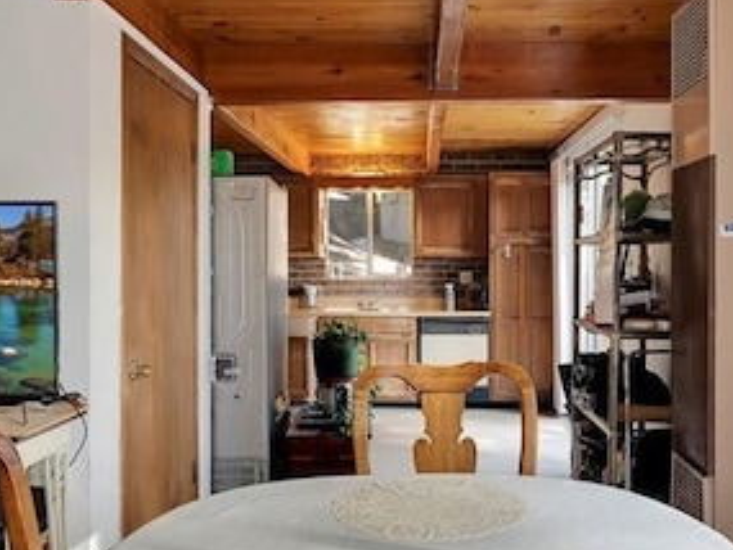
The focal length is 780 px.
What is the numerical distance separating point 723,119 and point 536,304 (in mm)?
4492

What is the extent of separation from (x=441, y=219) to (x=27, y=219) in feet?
16.9

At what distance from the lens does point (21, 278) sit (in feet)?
7.44

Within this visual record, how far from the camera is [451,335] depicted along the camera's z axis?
6860 mm

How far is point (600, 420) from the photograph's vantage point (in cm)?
323

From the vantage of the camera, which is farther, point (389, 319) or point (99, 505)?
point (389, 319)

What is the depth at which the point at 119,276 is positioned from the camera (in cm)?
267

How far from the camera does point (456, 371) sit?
1899 millimetres

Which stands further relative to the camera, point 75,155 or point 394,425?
point 394,425

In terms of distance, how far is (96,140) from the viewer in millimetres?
2515

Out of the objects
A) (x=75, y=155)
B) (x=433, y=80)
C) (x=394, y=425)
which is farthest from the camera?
(x=394, y=425)

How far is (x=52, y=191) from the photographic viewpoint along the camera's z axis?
2.48 metres

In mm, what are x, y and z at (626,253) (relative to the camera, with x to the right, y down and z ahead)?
(1140, -94, 3367)

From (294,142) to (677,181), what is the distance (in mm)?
3875

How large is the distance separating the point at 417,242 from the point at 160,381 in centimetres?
424

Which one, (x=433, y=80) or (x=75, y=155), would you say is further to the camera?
(x=433, y=80)

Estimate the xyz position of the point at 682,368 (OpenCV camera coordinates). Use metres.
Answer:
(1.10, 0.33, 2.66)

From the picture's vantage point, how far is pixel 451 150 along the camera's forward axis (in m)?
6.98

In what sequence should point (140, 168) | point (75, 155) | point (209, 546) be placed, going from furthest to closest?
point (140, 168), point (75, 155), point (209, 546)

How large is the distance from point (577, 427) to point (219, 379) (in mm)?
1956

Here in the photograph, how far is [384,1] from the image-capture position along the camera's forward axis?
3.02 m

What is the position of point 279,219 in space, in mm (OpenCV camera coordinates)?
(-518, -330, 4716)

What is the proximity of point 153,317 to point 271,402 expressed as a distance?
1553 mm
